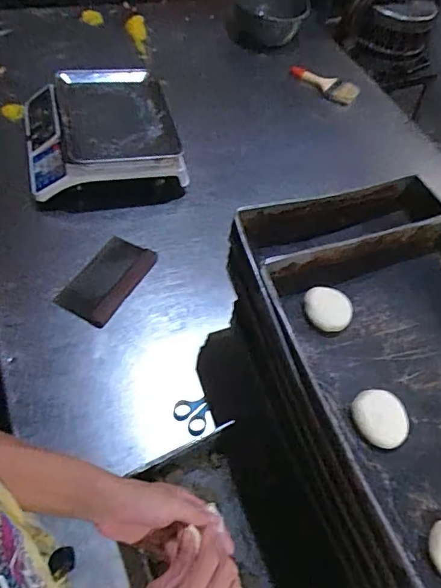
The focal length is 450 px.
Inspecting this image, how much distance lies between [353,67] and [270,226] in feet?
3.375

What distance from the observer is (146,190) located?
1.012 m

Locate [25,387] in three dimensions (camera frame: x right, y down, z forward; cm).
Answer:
(-32.4, 15.5, 74.8)

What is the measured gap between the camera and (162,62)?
54.37 inches

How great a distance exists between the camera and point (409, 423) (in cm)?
57.2

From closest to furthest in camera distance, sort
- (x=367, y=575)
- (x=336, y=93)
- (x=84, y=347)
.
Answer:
(x=367, y=575) < (x=84, y=347) < (x=336, y=93)

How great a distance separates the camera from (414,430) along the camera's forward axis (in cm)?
57.0

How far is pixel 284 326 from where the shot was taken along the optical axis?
22.40 inches

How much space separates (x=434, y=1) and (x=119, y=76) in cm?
121.1

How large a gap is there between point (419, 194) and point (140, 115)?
0.642 metres

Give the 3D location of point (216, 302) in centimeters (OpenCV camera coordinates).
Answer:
(-0.8, 1.6, 88.6)

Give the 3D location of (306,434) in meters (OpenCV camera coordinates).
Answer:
(0.110, 0.178, 0.573)

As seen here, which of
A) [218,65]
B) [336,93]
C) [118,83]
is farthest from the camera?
[218,65]

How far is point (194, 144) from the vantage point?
110.0 centimetres

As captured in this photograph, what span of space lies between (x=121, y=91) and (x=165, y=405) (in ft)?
2.486

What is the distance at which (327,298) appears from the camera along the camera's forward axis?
25.61 inches

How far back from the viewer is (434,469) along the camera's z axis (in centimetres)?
54.4

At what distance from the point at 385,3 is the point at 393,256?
1.138 m

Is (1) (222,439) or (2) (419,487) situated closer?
(2) (419,487)

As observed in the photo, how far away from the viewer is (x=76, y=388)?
0.759m

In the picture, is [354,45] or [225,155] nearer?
[225,155]

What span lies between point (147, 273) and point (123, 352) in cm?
17.2

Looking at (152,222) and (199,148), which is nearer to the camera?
(152,222)
